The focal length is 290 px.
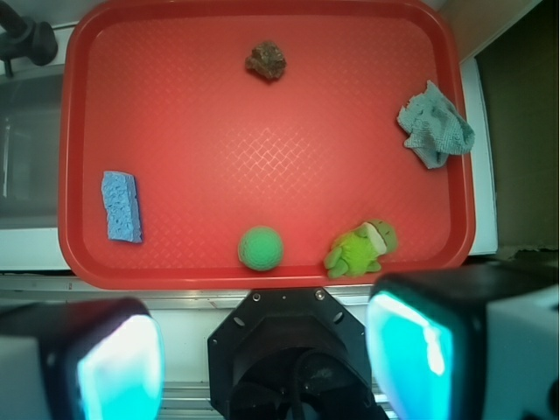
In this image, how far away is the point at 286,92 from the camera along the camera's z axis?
0.296m

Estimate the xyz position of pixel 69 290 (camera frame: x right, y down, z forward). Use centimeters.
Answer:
(-20.1, 7.9, 28.3)

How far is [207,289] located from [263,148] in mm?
149

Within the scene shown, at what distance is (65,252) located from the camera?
26.8 cm

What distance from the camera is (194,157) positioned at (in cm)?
29.1

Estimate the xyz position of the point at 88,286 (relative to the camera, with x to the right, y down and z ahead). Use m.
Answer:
(-0.180, 0.073, 0.284)

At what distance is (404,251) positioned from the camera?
290 millimetres

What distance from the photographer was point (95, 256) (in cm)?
28.3

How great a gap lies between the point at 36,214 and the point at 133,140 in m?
0.130

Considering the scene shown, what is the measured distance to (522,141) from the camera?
0.262m

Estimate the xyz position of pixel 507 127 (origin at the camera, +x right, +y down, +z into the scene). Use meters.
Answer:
(0.251, -0.091, 0.279)

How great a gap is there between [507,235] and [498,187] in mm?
52

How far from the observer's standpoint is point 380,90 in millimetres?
298

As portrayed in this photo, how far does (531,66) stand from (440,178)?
13.6 centimetres

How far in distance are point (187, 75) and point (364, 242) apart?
9.60 inches

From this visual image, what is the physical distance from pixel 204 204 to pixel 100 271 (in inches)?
4.75

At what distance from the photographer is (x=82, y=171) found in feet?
0.942

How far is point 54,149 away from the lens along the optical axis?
0.290 metres
